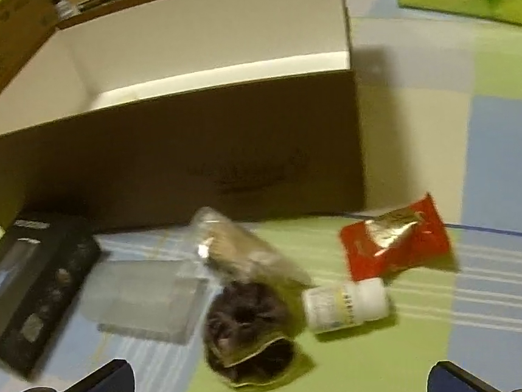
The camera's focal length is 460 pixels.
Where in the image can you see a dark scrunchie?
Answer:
(x=249, y=333)
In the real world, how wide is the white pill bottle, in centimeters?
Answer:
~2.7 centimeters
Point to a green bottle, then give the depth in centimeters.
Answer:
green bottle not visible
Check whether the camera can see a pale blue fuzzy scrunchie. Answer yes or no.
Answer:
no
